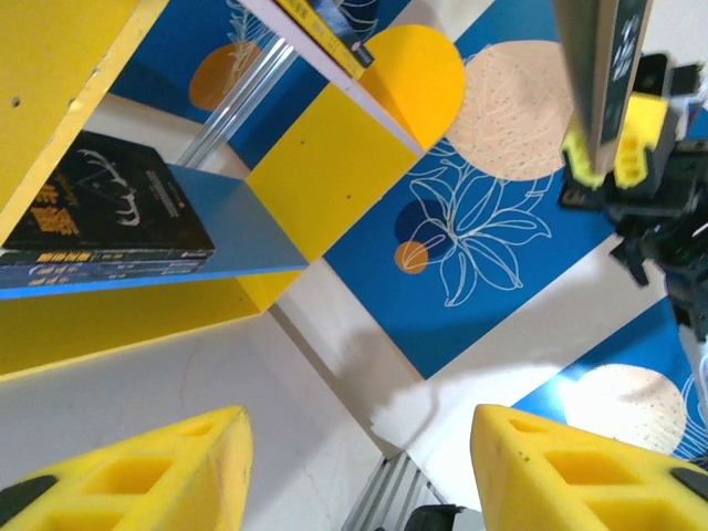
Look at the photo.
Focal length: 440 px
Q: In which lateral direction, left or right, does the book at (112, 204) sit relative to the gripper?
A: left
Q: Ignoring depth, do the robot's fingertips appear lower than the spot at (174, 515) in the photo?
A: no
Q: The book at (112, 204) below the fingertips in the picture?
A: no
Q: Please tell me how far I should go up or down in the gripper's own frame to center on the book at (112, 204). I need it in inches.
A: 1.8 down
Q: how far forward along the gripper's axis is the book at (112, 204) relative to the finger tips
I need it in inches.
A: 11.7
